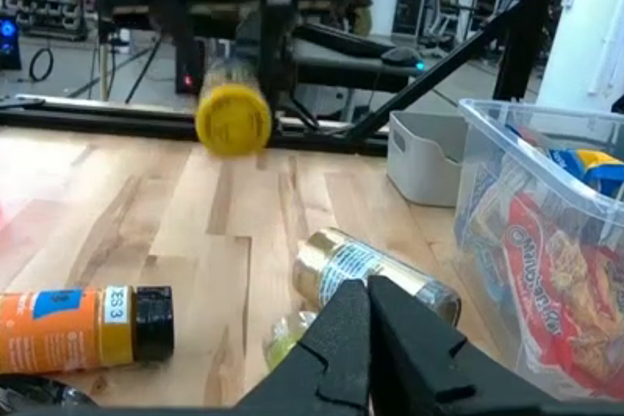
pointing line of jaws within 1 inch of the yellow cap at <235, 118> No.
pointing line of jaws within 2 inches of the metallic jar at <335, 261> No.
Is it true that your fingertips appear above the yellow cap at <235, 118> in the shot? No.
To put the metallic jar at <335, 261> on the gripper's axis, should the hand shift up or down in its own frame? Down.
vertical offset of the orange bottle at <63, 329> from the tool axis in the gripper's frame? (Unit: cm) Down by 10.1 centimetres.
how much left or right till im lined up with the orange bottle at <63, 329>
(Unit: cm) Left by 15.0 centimetres.
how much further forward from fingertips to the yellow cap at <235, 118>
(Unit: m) Roughly 0.214 metres.
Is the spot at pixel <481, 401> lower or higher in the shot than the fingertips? Lower.
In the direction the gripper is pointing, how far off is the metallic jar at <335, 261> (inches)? Roughly 9.0 inches.
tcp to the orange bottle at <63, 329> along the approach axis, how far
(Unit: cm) Roughly 14.2 centimetres.
